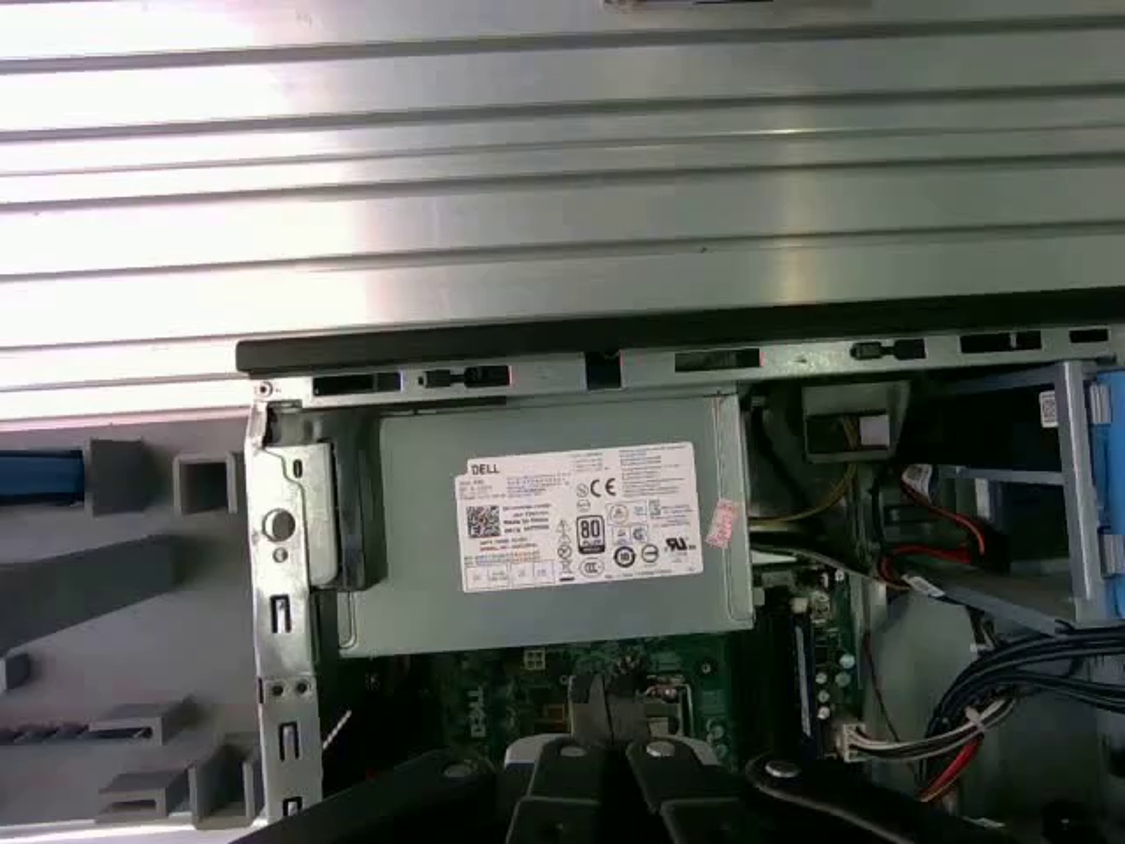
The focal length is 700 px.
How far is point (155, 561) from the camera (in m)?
0.352
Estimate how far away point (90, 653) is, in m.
0.364
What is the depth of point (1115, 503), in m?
0.219
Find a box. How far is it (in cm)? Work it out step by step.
Position in the image: (544, 530)
Edge pixels: (386, 533), (742, 508)
Size in the image = √((742 - 386)² + (533 - 508)²) = 357 px
Physical size ≈ 11.4 cm
Depth = focal length × physical size / size in the image = 700 × 11.4 / 357 = 22.4 cm
